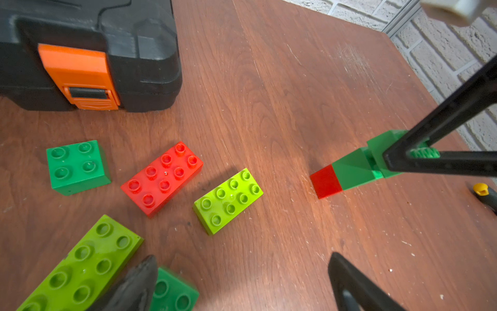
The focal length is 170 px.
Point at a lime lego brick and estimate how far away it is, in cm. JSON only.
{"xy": [225, 202], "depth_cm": 16.4}
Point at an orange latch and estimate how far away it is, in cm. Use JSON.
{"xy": [76, 68], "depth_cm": 12.5}
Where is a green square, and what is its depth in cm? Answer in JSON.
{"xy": [78, 167], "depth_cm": 13.7}
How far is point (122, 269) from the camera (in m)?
0.131
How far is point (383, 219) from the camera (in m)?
0.249
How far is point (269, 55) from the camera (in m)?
0.315
